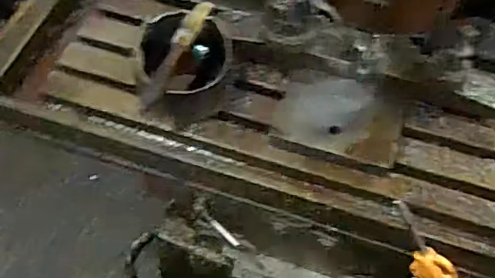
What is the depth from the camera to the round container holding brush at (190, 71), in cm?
56.8
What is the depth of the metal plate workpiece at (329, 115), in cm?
56.0
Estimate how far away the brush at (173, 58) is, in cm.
54.1
